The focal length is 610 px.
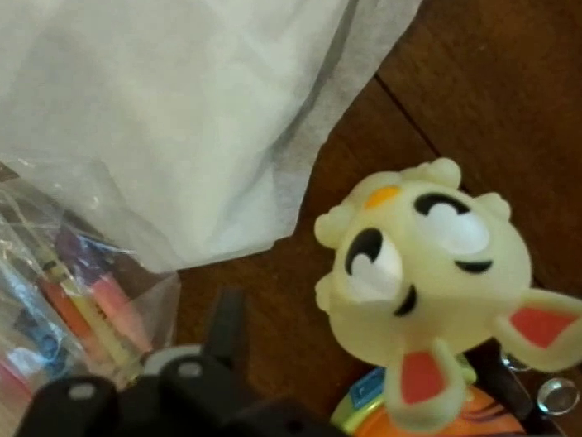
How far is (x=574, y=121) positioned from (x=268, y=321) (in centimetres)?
14.8

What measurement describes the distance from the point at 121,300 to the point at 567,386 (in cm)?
20.1

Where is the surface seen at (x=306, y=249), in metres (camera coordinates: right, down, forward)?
(0.006, 0.013, 0.247)

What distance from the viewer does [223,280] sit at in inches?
9.79

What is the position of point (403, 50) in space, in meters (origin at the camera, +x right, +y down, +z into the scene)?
(0.042, -0.062, 0.224)

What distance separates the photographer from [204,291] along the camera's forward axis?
0.25 meters

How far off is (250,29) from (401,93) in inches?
2.55

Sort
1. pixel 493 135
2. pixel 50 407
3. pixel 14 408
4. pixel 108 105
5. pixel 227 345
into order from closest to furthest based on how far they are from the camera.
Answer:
pixel 50 407, pixel 227 345, pixel 14 408, pixel 108 105, pixel 493 135

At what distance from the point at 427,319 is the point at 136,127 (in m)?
0.12

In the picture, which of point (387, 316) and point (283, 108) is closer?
point (387, 316)

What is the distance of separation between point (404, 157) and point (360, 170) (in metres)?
0.02

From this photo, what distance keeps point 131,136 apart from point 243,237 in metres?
0.06

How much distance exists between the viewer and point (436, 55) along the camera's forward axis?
22.6cm

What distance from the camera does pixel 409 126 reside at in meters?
0.23

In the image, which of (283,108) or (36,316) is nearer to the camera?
(36,316)

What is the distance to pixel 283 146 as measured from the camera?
22.9 centimetres

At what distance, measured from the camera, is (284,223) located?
0.23 m

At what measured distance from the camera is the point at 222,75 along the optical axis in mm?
204

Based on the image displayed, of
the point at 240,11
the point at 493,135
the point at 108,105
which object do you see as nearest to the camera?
the point at 240,11

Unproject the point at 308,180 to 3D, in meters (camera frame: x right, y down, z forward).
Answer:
(0.007, -0.015, 0.237)

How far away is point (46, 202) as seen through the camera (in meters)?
0.22

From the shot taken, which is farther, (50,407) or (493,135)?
(493,135)

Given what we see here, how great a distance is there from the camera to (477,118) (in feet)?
0.77
